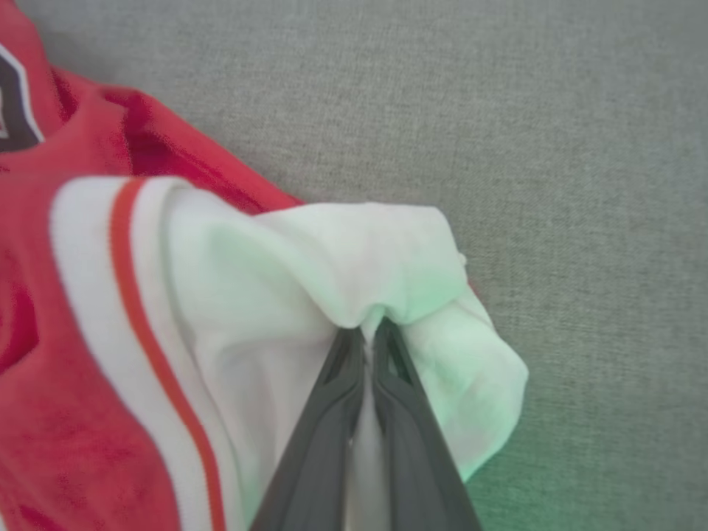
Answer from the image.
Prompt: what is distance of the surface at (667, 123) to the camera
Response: Somewhere near 140 mm.

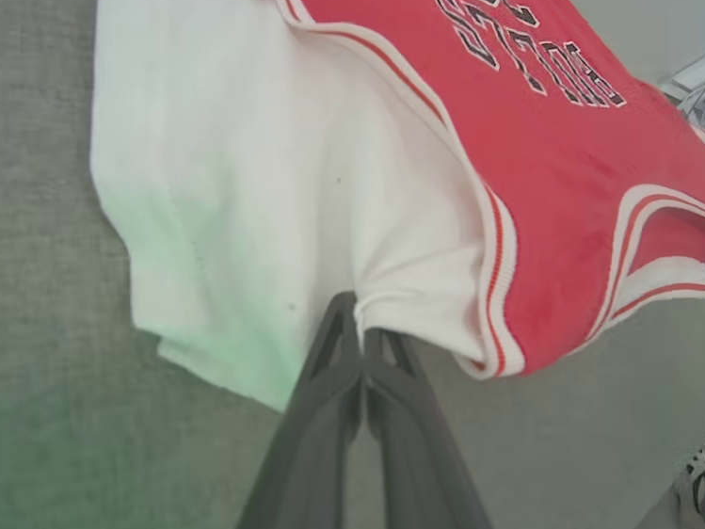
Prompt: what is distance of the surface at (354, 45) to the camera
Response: Somewhere near 177 mm.

